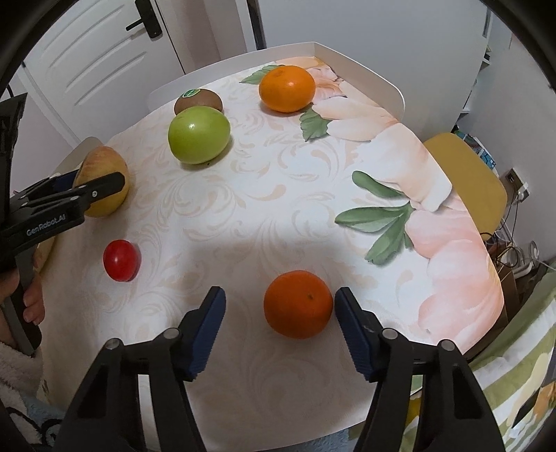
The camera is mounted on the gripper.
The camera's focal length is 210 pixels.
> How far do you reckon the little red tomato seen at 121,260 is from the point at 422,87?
About 83.1 cm
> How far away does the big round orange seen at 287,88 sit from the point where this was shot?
About 16.4 cm
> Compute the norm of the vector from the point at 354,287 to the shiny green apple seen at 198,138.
About 15.5 cm
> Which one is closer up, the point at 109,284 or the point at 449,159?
The point at 109,284
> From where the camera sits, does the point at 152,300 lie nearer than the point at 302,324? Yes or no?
No
